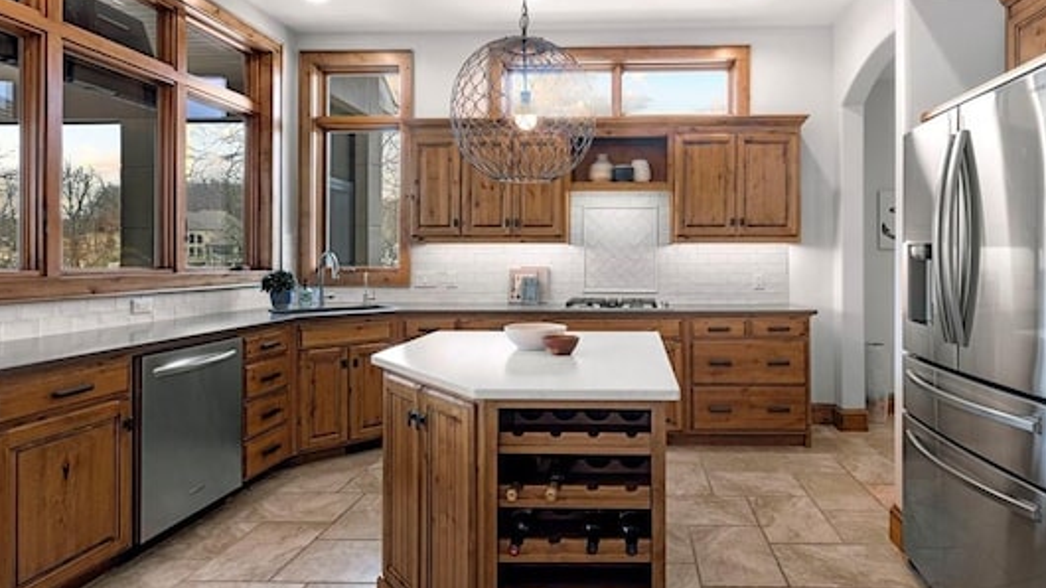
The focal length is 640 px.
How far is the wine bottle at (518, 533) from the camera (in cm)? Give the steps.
Edges: (521, 510), (516, 557)
Physical span ≈ 14.4 cm
Apparent span = sqrt((521 - 516)^2 + (557 - 510)^2) = 47 px
Depth = focal length * physical span / apparent span = 640 * 14.4 / 47 = 196.1 cm
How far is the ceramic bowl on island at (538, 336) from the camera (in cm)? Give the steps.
Edges: (503, 330), (567, 330)
Physical span ≈ 26.7 cm
Apparent span = 567 - 503 = 64 px
Depth = focal length * physical span / apparent span = 640 * 26.7 / 64 = 267.0 cm
